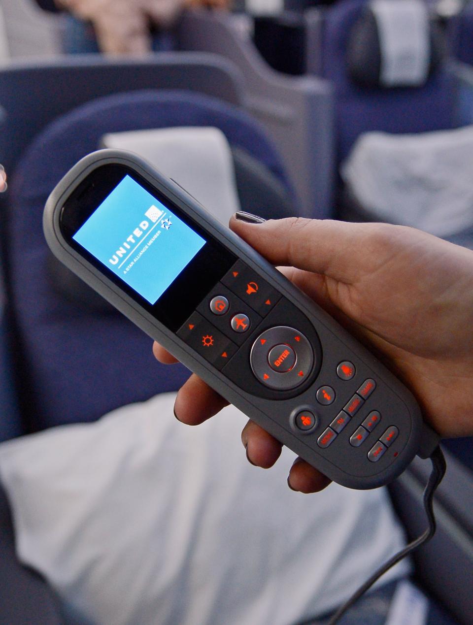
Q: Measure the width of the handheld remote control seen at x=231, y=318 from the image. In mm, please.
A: 58 mm
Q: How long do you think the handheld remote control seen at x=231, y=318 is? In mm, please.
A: 172 mm
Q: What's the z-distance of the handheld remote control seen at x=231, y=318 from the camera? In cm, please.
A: 34.7 cm
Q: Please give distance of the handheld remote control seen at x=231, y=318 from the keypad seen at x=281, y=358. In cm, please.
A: 2.5 cm
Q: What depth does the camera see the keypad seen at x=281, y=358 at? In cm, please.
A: 34.6 cm
